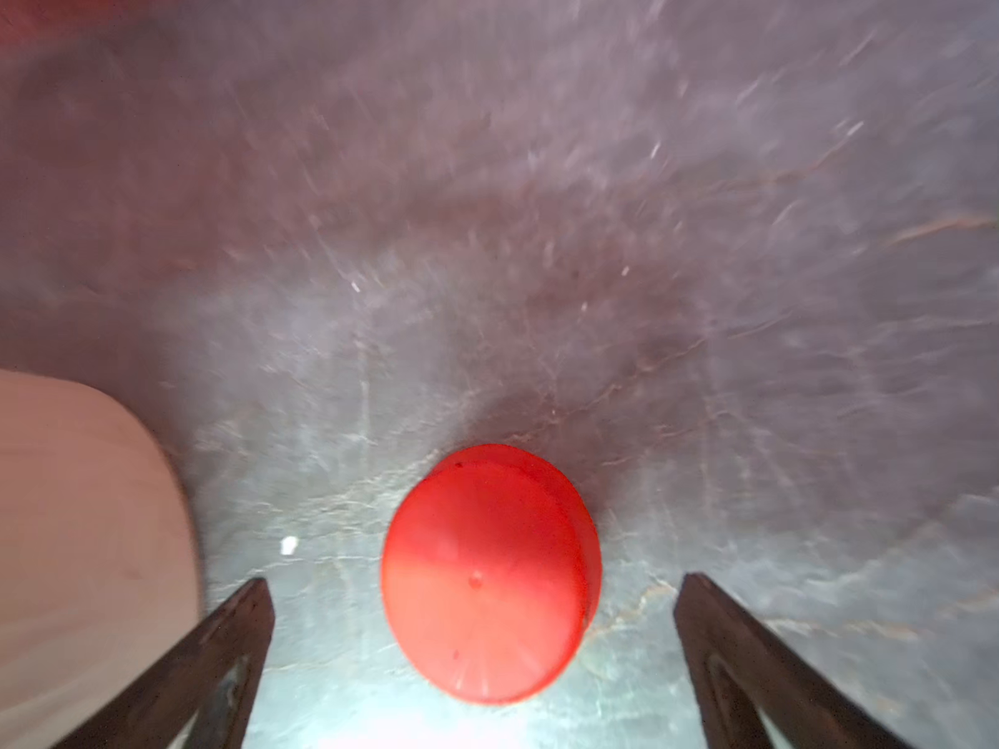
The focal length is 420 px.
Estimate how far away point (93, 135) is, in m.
0.243
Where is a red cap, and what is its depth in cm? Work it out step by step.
Pixel: (488, 577)
Opposite edges: (389, 527), (587, 620)
Span in the image = √((587 − 389)² + (620 − 527)²) = 219 px
Actual span ≈ 6.3 cm
Depth = focal length × actual span ÷ span in the image = 420 × 6.3 ÷ 219 = 12.1 cm
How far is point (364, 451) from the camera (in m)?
0.172
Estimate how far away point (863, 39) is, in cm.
14.5
